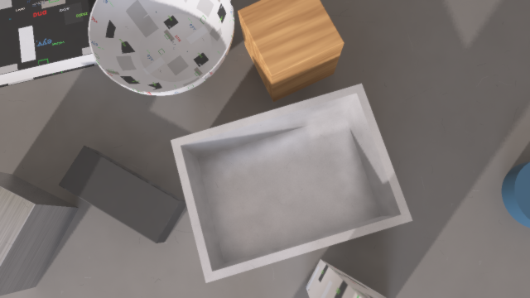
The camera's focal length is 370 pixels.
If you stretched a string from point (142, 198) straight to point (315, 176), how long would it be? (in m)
0.151 m
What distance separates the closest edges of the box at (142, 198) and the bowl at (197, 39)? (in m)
0.063 m
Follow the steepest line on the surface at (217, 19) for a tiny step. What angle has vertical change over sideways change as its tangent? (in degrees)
50 degrees
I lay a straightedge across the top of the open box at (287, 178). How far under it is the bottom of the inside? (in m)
0.058 m
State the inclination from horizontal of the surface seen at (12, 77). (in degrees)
89 degrees
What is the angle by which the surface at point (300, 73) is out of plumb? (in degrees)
0 degrees
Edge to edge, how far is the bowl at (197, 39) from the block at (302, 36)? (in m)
0.004 m
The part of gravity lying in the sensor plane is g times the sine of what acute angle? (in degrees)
12 degrees
